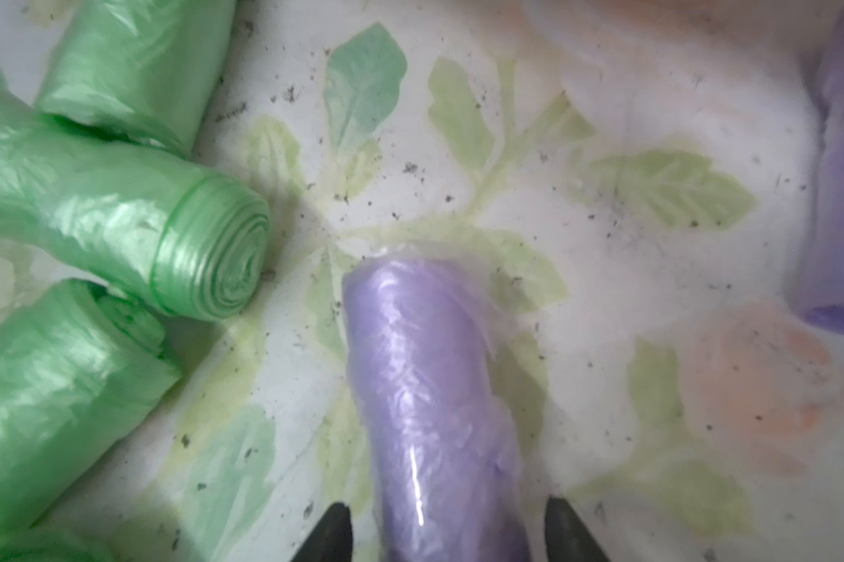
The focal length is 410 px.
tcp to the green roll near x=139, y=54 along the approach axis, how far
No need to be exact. Estimated 7 cm.
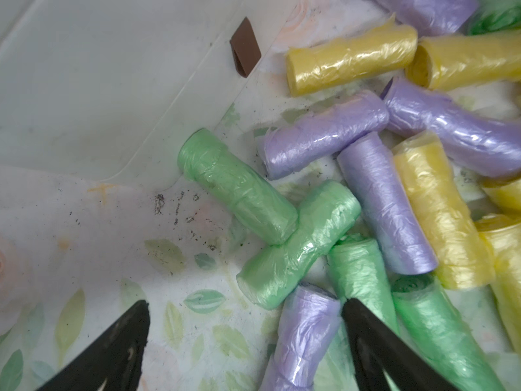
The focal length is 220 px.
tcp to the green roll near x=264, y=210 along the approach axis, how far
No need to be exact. Estimated 8 cm.
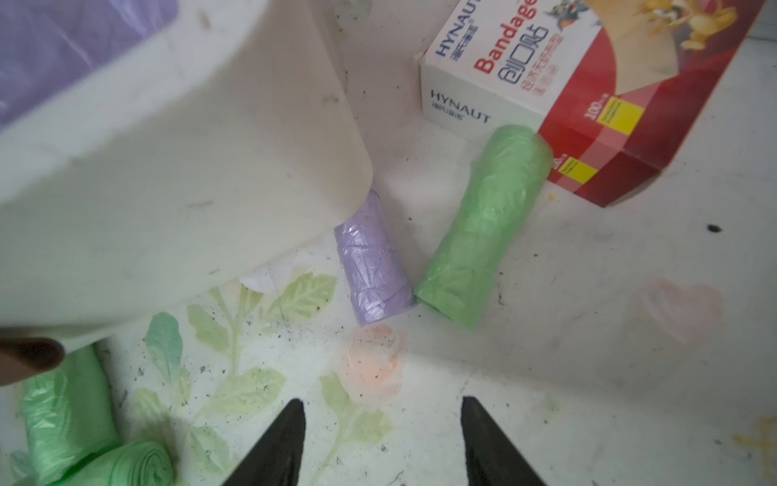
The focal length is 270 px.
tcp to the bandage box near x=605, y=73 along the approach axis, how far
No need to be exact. Estimated 10 cm.
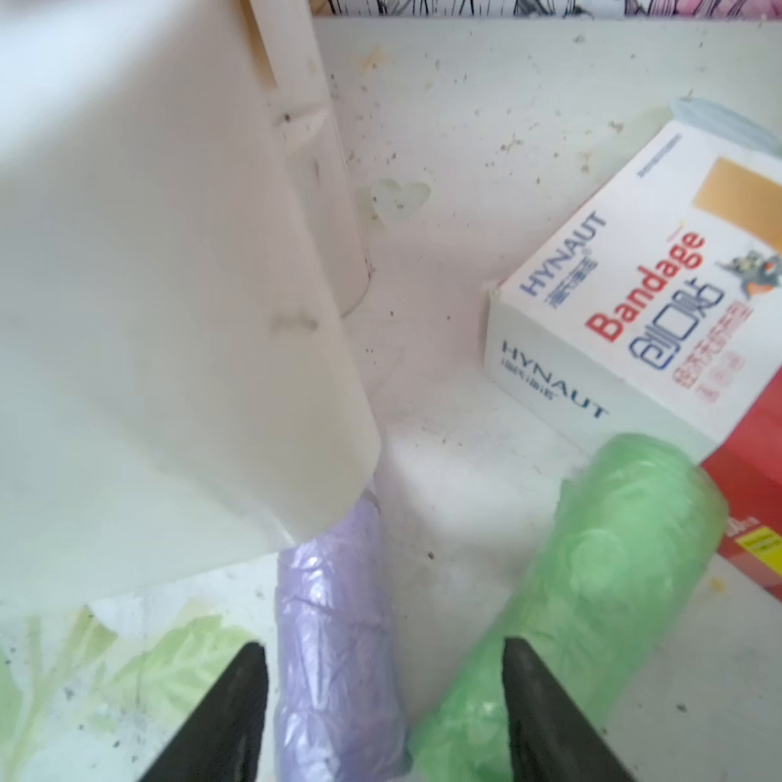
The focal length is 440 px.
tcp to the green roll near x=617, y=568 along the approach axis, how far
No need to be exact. Estimated 2 cm.
